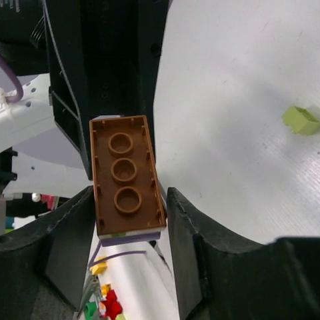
Distance of the loose yellow-green brick near (302, 120) from the lens? (Unit: inches)
Answer:
12.2
Distance of the orange brick near (124, 176) from the lens? (Unit: inches)
Answer:
5.7
Determine the physical width of the loose yellow-green brick near (302, 120). (Unit: inches)
Answer:
1.7
Give an estimate of the distance between the loose yellow-green brick near (302, 120) and the orange brick near (124, 176). (Unit: inches)
Answer:
10.5
